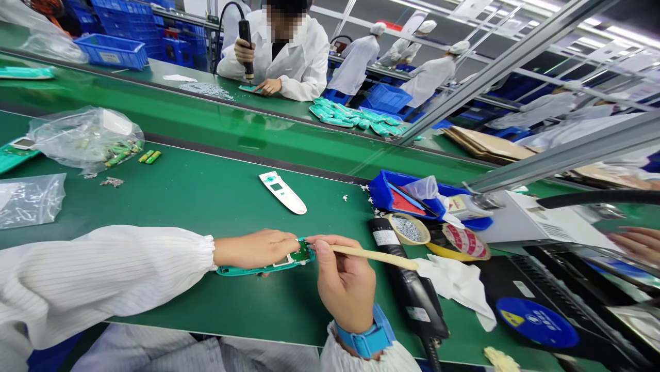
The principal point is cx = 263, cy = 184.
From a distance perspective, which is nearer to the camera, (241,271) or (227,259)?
(227,259)

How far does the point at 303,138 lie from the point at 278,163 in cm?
38.9

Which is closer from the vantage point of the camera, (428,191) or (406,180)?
(428,191)

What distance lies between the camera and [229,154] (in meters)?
0.380

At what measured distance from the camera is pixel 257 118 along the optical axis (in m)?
0.993

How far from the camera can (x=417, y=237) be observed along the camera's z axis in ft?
1.049

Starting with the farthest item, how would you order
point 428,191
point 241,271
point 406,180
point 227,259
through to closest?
point 406,180, point 428,191, point 241,271, point 227,259

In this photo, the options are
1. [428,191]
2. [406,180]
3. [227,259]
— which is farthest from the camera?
[406,180]

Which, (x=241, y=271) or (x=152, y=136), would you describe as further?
(x=152, y=136)

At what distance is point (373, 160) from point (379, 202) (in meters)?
0.418

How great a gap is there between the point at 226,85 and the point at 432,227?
94.1cm

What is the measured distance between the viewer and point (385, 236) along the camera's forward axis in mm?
282

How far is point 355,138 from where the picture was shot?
2.271ft

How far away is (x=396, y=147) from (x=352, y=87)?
8.821 feet

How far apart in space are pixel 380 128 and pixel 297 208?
662 millimetres

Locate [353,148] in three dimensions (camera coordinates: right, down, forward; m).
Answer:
(0.377, -0.199, 0.684)

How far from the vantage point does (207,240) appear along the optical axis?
0.183 meters

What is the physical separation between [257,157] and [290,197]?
6.06 inches

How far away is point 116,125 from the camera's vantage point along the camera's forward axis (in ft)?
0.905

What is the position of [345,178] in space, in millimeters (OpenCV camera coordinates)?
(204, -20, 407)

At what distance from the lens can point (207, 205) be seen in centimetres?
28.5

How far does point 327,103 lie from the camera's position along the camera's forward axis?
0.737m

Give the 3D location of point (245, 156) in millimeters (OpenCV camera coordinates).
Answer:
(-43, -86, 387)
